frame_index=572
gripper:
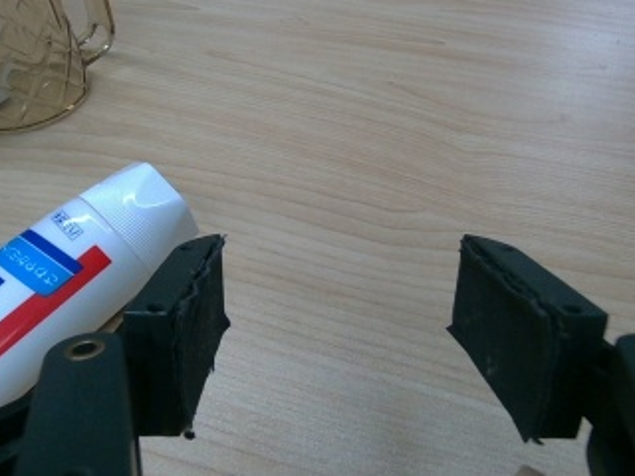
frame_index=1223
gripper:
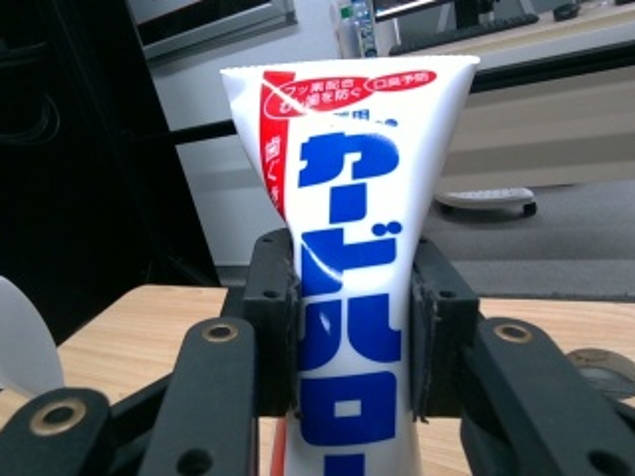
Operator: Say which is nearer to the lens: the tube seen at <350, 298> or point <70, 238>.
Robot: the tube seen at <350, 298>
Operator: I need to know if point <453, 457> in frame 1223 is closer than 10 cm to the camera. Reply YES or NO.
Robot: NO
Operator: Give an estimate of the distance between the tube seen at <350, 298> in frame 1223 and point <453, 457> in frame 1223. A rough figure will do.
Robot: 24 cm
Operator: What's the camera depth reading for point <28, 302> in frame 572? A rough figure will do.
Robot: 12 cm
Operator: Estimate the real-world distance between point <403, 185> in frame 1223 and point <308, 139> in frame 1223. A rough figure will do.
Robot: 2 cm
